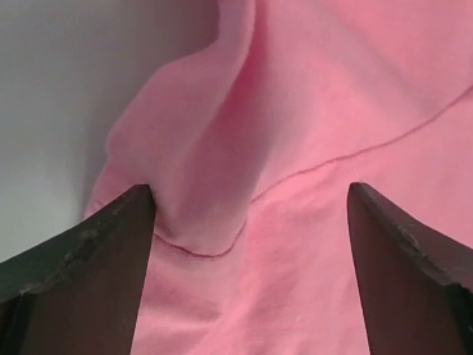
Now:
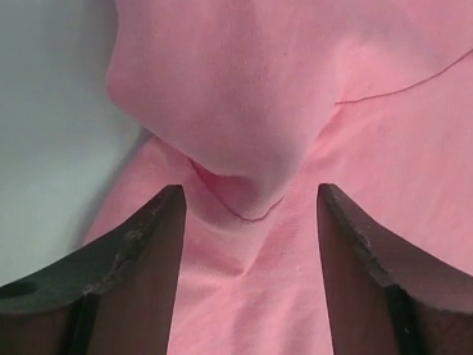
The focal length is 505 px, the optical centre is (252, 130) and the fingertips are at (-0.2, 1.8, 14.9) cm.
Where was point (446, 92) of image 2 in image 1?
[442, 136]
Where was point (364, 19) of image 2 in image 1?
[354, 70]
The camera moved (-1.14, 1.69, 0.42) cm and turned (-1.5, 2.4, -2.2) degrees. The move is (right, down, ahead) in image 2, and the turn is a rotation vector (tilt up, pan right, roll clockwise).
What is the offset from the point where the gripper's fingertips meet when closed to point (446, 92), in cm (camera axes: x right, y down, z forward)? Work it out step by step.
Match in image 1: (442, 136)
Lens distortion: small
Without the rotation = (442, 136) rotated by (1.5, -2.4, 2.2) degrees = (418, 130)
Shift in y = 130 − 92 = 38 px
Pixels from centre = 130 − 130 = 0 px
Depth = (focal length × move down − pixels from centre × move ahead) / shift = (505 × 1.69 − 0 × 0.42) / 38 = (853.45 − 0) / 38 = 853.45 / 38 = 22.5 cm
Right of the camera = (x − centre x) × depth / focal length = (446 − 252) × 22.5 / 505 = 8.6 cm
Down from the camera = (y − centre y) × depth / focal length = (92 − 130) × 22.5 / 505 = -1.7 cm
From the fingertips = (right, down, depth) − fingertips = (8.6, -1.7, 22.5) − (-0.2, 1.8, 14.9) = (8.8, -3.5, 7.6) cm
Would the fingertips close on that exact spot? no
